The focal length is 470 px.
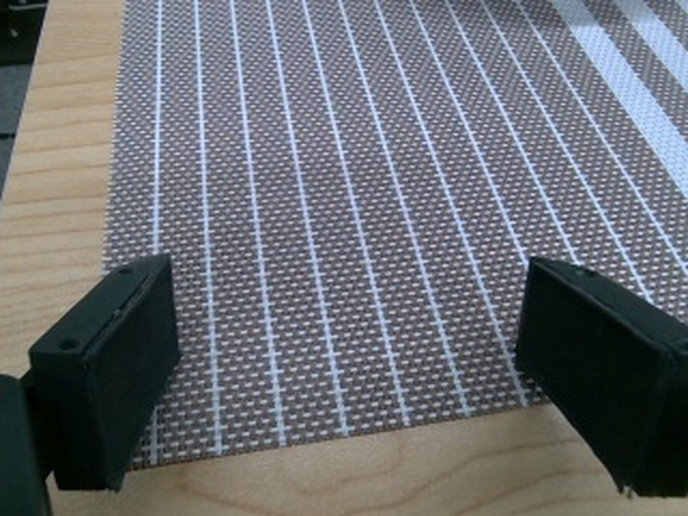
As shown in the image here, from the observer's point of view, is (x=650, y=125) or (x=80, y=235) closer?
(x=80, y=235)

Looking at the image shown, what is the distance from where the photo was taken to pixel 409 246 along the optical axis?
0.385 feet

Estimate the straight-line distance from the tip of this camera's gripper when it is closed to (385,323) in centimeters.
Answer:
1.3

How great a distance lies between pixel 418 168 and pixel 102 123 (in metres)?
0.092

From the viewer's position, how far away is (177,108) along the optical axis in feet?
0.443

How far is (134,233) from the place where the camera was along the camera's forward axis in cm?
11.4

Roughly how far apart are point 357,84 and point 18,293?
0.360ft

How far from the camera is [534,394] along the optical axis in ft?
0.332

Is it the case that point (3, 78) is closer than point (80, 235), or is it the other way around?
point (80, 235)

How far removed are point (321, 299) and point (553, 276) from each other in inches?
1.92

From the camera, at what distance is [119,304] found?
0.227ft

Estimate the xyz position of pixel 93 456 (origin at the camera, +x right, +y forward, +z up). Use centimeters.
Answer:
(-3.4, 6.1, -2.7)

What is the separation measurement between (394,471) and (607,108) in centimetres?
12.4

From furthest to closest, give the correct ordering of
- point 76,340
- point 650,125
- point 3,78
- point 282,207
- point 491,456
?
point 3,78
point 650,125
point 282,207
point 491,456
point 76,340

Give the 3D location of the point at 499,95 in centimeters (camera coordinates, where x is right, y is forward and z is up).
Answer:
(4.7, 14.6, 5.0)

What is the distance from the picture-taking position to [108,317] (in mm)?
66

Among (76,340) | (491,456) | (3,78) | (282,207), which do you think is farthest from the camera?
(3,78)

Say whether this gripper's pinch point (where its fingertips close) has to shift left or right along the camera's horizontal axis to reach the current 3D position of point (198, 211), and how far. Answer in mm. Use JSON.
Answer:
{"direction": "left", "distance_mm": 38}

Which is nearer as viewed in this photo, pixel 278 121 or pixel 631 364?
pixel 631 364

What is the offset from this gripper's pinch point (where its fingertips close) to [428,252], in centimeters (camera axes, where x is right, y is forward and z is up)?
(2.0, 0.3, 0.9)

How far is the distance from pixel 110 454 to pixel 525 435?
0.255 feet

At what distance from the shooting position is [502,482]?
92 millimetres

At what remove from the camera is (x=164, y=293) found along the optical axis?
3.25 inches

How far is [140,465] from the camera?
8.8 centimetres

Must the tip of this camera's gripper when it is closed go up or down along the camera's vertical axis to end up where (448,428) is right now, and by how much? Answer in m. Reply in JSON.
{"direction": "down", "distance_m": 0.027}

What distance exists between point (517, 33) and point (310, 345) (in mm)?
130

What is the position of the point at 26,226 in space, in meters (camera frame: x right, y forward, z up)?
(-0.081, 0.112, 0.008)
